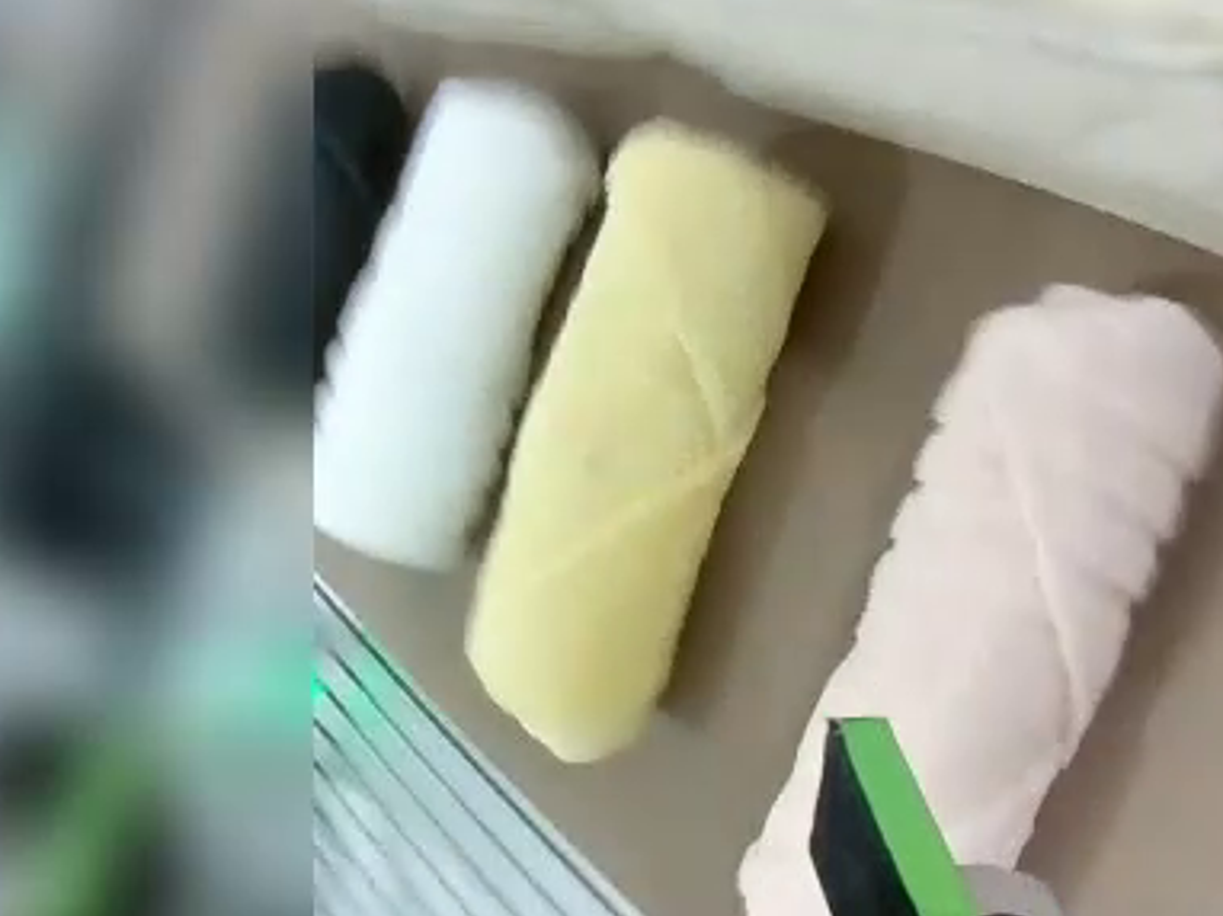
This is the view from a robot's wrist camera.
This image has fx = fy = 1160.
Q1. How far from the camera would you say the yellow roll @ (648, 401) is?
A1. approx. 39.9 cm

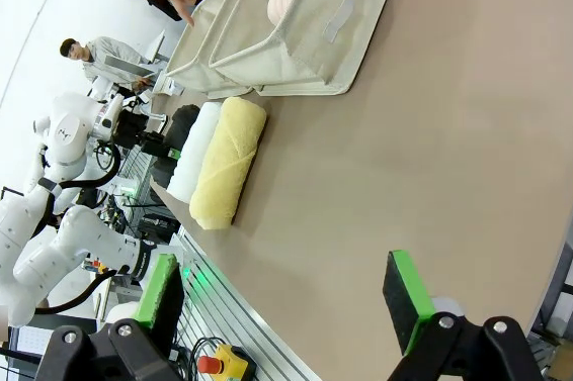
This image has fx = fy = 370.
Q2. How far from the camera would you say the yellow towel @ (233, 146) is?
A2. approx. 59.1 cm

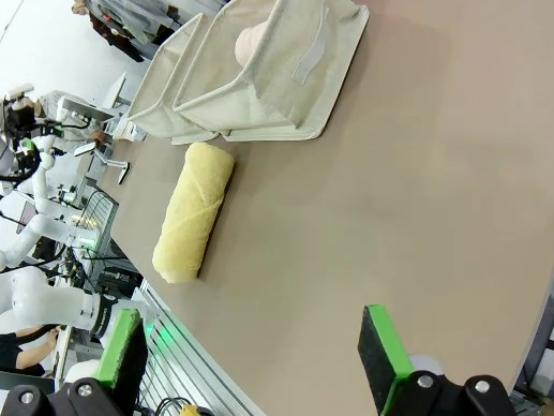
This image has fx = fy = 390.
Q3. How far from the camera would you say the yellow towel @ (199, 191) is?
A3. approx. 59.1 cm

